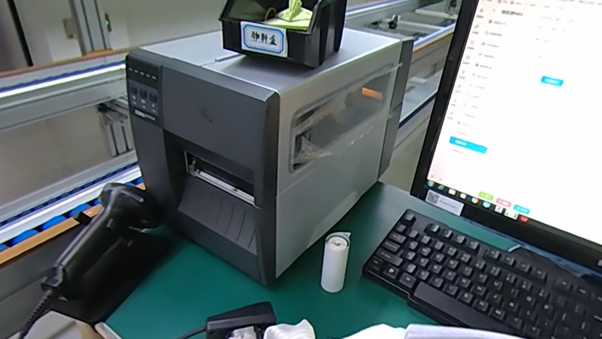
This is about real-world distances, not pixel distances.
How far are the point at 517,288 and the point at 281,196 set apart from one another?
0.333 meters

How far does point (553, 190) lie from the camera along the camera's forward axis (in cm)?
47.7

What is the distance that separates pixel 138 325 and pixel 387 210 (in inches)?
18.45

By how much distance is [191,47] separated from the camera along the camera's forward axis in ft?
2.304

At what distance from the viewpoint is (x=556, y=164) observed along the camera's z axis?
1.534 feet

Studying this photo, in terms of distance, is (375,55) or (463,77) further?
(375,55)

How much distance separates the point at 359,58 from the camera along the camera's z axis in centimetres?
50.9

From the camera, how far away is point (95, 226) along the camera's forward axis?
55.9 cm

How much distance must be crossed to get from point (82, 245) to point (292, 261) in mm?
292

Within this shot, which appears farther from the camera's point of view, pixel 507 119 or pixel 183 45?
pixel 183 45

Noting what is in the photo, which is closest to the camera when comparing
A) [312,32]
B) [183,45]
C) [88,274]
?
[312,32]

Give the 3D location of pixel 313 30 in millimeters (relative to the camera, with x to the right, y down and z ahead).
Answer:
(13, -143, 395)

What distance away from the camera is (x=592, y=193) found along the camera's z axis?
455 millimetres

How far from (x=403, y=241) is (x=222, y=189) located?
281 millimetres

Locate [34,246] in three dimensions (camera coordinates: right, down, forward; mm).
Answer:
(-409, 118, 591)

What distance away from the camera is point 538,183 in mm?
484

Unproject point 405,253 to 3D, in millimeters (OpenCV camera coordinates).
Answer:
(153, 123, 565)

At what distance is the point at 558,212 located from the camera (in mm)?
479

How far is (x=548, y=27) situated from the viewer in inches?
16.61

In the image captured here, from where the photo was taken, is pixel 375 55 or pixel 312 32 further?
pixel 375 55

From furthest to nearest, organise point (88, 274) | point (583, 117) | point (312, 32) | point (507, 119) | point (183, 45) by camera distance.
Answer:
point (183, 45) > point (88, 274) > point (507, 119) > point (583, 117) > point (312, 32)

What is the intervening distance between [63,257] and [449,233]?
21.49 inches

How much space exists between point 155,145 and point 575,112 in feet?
2.448
